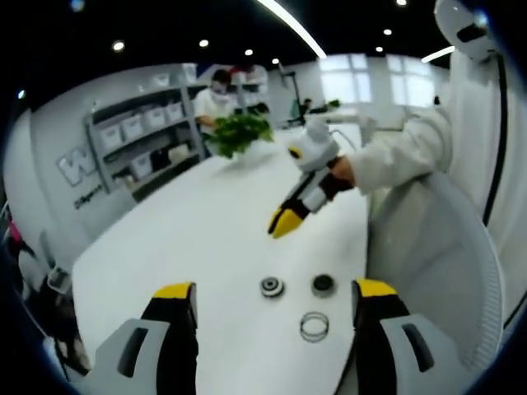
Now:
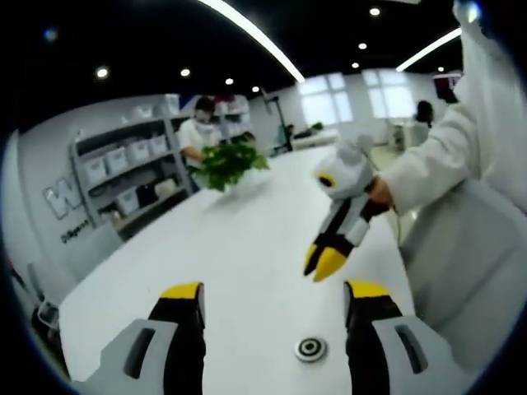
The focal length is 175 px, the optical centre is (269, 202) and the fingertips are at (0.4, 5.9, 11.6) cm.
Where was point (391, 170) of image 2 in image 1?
[359, 154]
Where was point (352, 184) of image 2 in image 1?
[316, 159]
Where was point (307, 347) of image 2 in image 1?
[268, 284]
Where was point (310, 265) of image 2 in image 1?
[273, 224]
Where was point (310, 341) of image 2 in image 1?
[271, 280]
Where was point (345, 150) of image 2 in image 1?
[315, 129]
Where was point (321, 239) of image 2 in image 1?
[286, 204]
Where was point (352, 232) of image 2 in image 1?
[309, 198]
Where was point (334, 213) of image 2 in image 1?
[301, 183]
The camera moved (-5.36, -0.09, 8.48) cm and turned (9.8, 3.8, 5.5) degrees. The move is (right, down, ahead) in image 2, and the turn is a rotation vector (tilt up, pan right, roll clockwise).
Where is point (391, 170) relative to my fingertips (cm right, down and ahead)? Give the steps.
Same point in image 1: (359, 154)
Lens distortion: too large to triangulate
Depth by eye ≈ 22.5 cm
Right of the camera ≈ 19.2 cm
Down from the camera ≈ -5.0 cm
Offset = (right, down, depth) - fingertips = (19.2, -5.0, 22.5) - (0.4, 5.9, 11.6) = (18.8, -10.9, 10.9) cm
Between the fingers? no
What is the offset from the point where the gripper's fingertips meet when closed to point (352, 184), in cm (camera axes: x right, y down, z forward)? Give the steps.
Same point in image 1: (316, 159)
Lens distortion: too large to triangulate
Depth by eye ≈ 20.8 cm
Right of the camera ≈ 10.6 cm
Down from the camera ≈ -2.3 cm
Offset = (right, down, depth) - fingertips = (10.6, -2.3, 20.8) - (0.4, 5.9, 11.6) = (10.2, -8.2, 9.2) cm
Between the fingers? no
